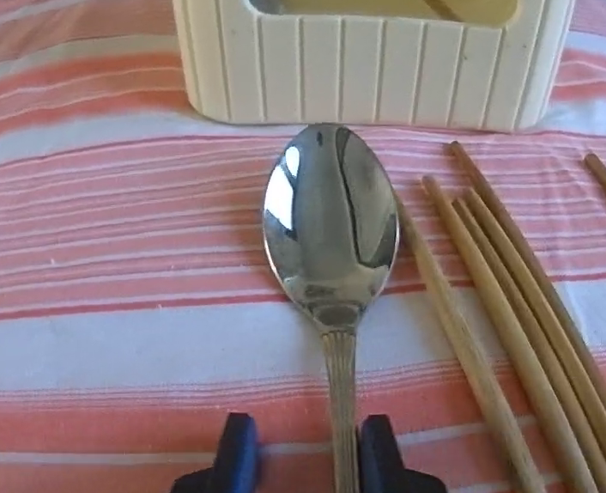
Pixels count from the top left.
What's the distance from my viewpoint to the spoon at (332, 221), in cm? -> It's roughly 14.8cm from the lens.
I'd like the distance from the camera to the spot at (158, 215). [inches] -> 6.9in or so.
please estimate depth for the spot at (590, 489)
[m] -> I'd say 0.106m.
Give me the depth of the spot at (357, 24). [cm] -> Looks like 17.9cm.
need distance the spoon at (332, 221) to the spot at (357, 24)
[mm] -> Close to 80mm.
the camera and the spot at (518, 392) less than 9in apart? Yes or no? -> Yes.
